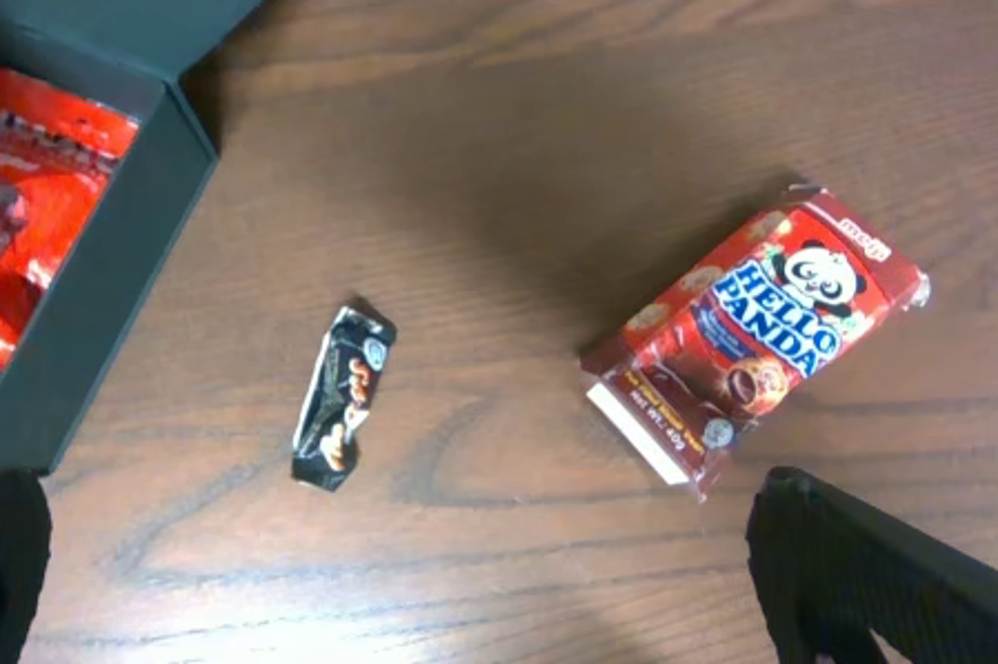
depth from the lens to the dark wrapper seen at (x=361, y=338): about 340 millimetres
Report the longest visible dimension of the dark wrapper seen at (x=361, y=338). about 81 millimetres
